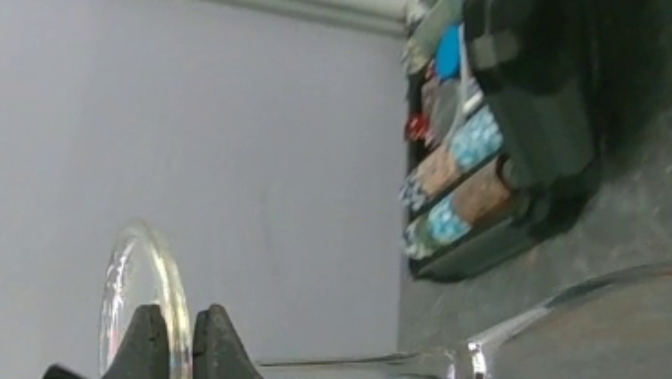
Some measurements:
1. Who is nearer to the camera, the spot at pixel (382, 171) or the spot at pixel (407, 307)?
The spot at pixel (407, 307)
2. From where this photo was taken, how far away is the spot at pixel (395, 338)?
39.3 inches
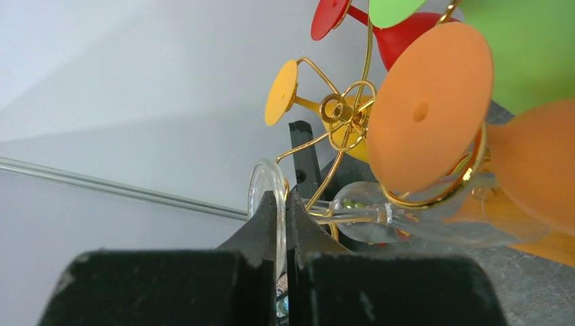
3. Who is nearer to the camera, the spot at pixel (51, 28) or the spot at pixel (425, 35)?
The spot at pixel (425, 35)
4. From where this photo was taken, how far away is the spot at pixel (295, 237)?
3.5 inches
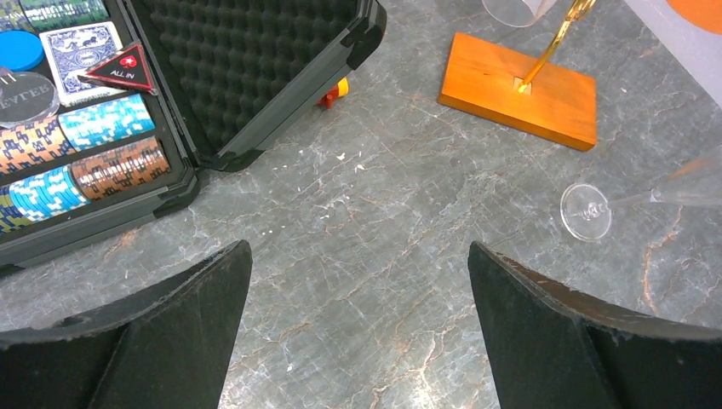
5. Who is nearer to the camera, the spot at pixel (640, 116) or the spot at pixel (91, 22)?
The spot at pixel (91, 22)
6. From where this photo was taken, how far away is the spot at pixel (161, 289)?
3.8 inches
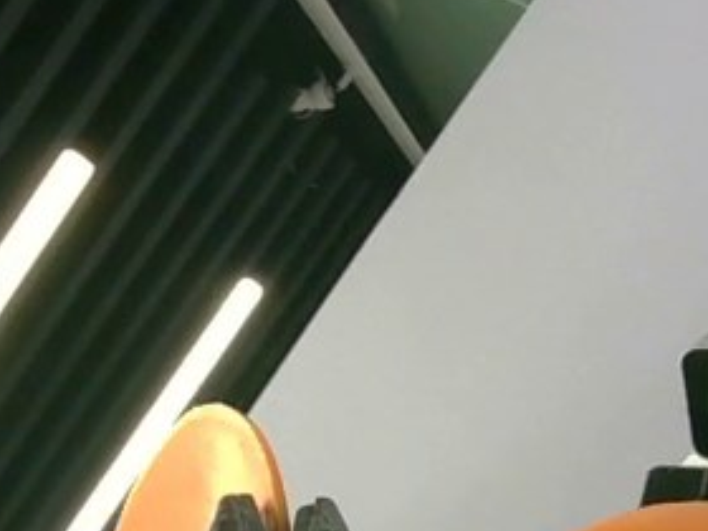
7. Who is nearer to the camera, the spot at pixel (158, 372) or the spot at pixel (1, 26)?
The spot at pixel (1, 26)
8. From where this photo was taken, how far away is the spot at pixel (135, 168)?
96.5 inches
